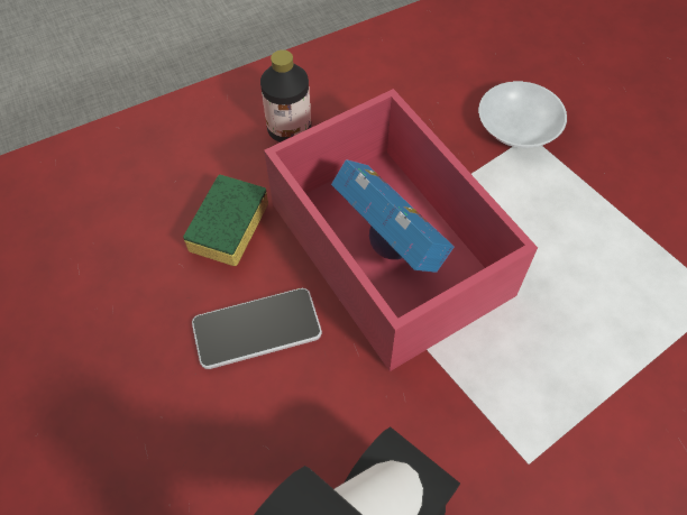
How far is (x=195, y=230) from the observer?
3.065 feet

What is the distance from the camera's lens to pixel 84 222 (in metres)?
0.986

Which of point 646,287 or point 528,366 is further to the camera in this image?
point 646,287

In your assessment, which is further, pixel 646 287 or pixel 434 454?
pixel 646 287

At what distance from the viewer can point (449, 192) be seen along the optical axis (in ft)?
3.035

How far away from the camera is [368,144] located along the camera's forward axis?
3.275ft

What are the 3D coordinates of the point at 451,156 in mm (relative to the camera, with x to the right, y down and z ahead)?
(137, -128, 888)

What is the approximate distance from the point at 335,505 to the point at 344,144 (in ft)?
1.918

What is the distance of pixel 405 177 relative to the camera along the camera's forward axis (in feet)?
3.340

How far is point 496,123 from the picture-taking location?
3.506ft

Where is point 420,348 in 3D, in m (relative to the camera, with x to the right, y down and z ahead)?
(0.095, 0.112, 0.863)

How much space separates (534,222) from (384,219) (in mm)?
255

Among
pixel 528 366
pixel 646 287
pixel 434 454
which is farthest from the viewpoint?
pixel 646 287

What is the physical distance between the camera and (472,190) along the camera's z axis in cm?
86.9

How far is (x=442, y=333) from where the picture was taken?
86.8 cm

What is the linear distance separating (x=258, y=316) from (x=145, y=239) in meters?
0.209

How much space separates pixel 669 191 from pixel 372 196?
454mm
